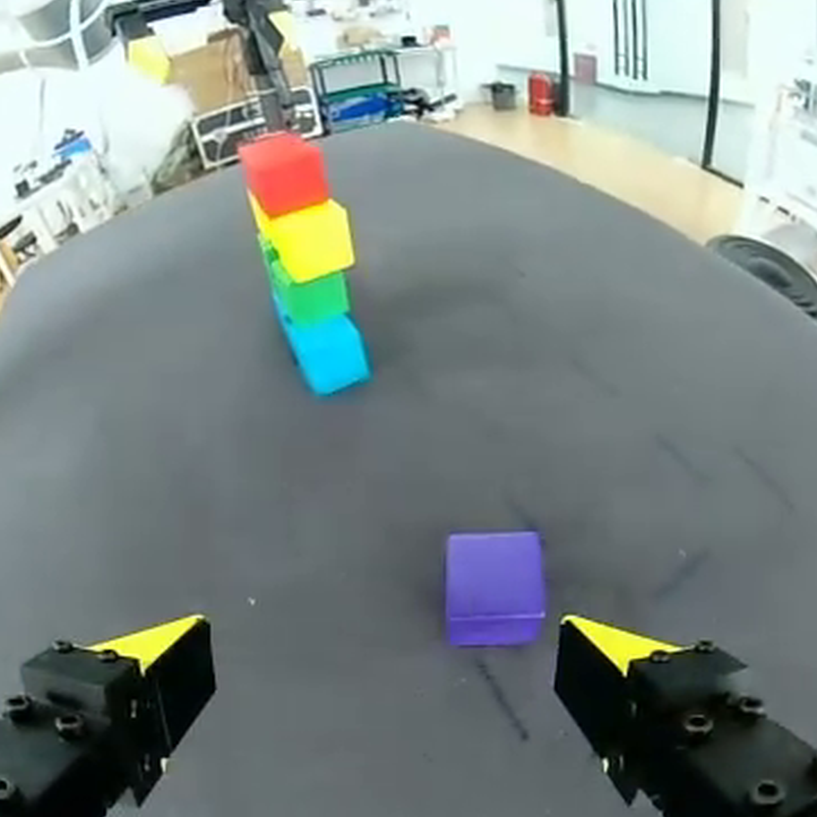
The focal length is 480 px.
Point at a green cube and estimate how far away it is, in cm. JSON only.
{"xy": [313, 302], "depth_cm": 22.7}
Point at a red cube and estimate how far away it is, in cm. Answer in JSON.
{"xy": [284, 166], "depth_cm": 18.0}
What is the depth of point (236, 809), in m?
0.12
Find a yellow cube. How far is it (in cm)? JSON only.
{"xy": [308, 236], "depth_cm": 20.0}
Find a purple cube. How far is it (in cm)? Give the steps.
Position in the image: (494, 569)
Endpoints: (446, 589), (544, 589)
Size in the image = 544 - 446 = 98 px
Physical size: about 2.9 cm
Distance = focal length * physical size / size in the image = 480 * 2.9 / 98 = 14.2 cm
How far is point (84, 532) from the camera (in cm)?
20.7
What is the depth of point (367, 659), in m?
0.16
